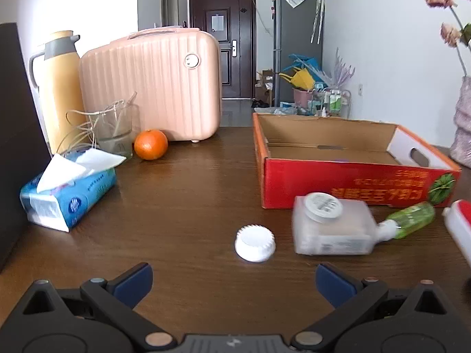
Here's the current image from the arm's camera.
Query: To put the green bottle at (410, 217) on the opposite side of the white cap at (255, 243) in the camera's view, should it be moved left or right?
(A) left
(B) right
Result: A
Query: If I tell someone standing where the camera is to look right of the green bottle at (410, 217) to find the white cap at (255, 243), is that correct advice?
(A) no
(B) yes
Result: A
